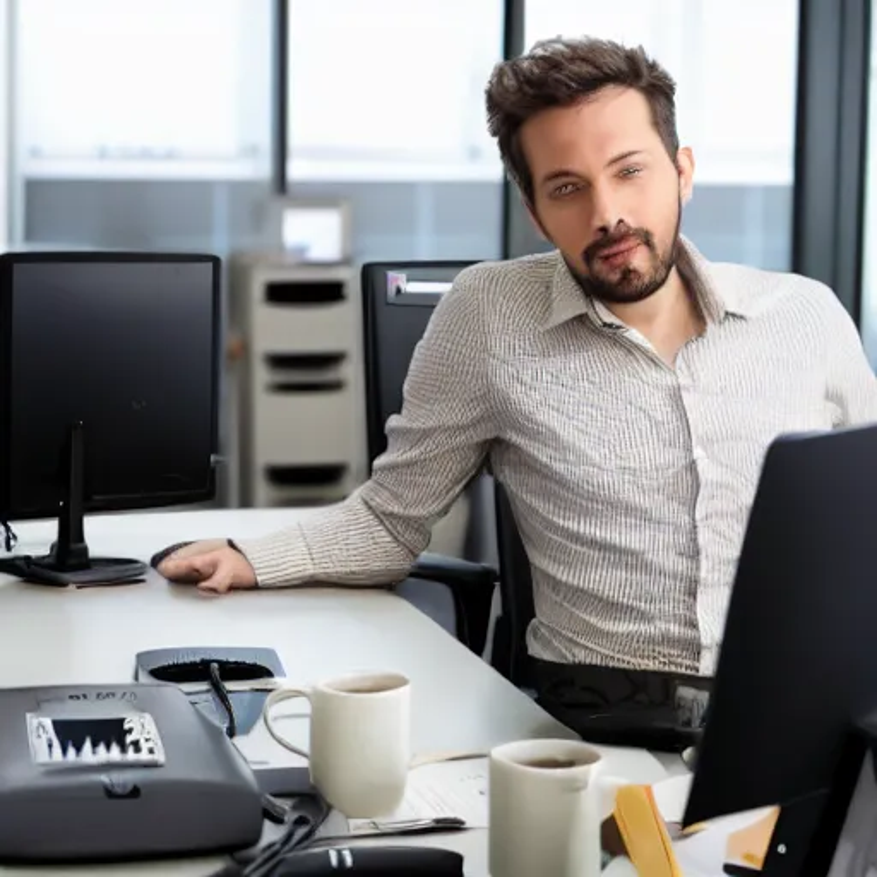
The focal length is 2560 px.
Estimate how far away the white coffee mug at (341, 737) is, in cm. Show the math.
Endpoints: (265, 725), (410, 725)
Actual size ≈ 11.2 cm
Apparent size = 410 - 265 = 145 px
Distance from the camera = focal length * actual size / apparent size = 2560 * 11.2 / 145 = 197.7 cm
